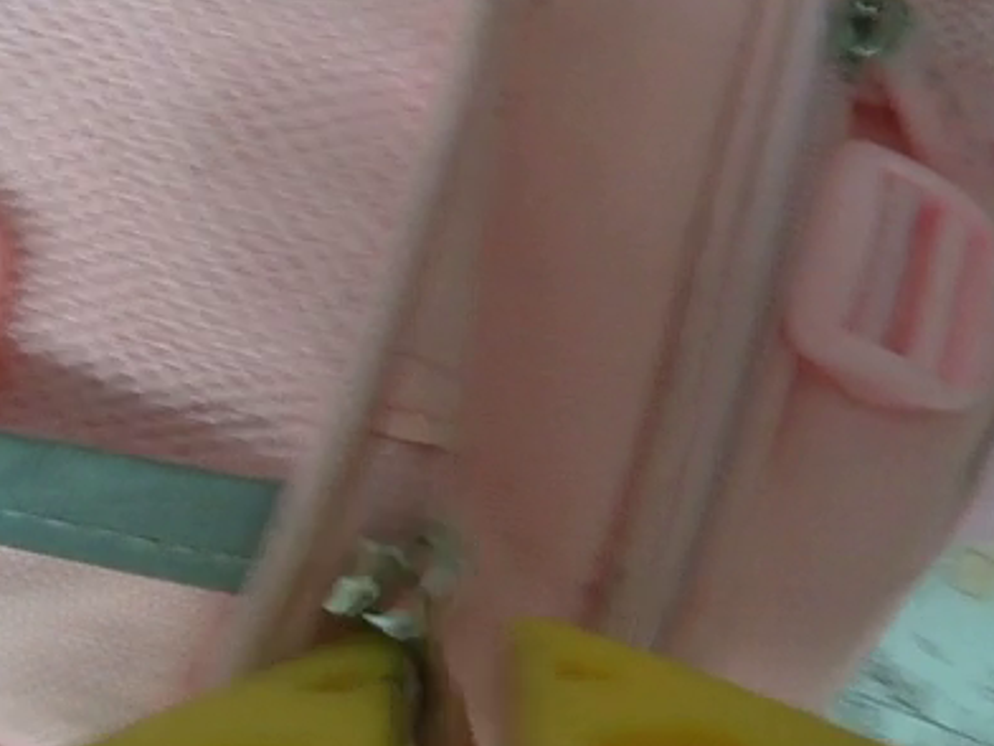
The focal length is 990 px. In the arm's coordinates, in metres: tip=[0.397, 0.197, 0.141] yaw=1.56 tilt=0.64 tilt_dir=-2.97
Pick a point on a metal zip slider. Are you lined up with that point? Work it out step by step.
Metal zip slider: pixel (396, 584)
Going straight down, the gripper lands at: (453, 668)
Offset right in the picture ≈ -0.003 m
Offset up in the picture ≈ 0.009 m
Picture right, in the arm's axes = (cos(yaw), sin(yaw)) = (cos(1.56), sin(1.56)) = (0.011, 1.000)
Picture up, in the arm's axes = (-sin(yaw), cos(yaw)) = (-1.000, 0.011)
Move = offset right · picture right + offset up · picture up = -0.003 · (0.011, 1.000) + 0.009 · (-1.000, 0.011) = (-0.009, -0.003) m
Target = tip + move = (0.397, 0.197) + (-0.009, -0.003) = (0.388, 0.194) m
Length of the move = √((-0.009)² + (-0.003)²) = 0.009 m
Lined up (within 0.02 m)? 0.009 < 0.02, so yes
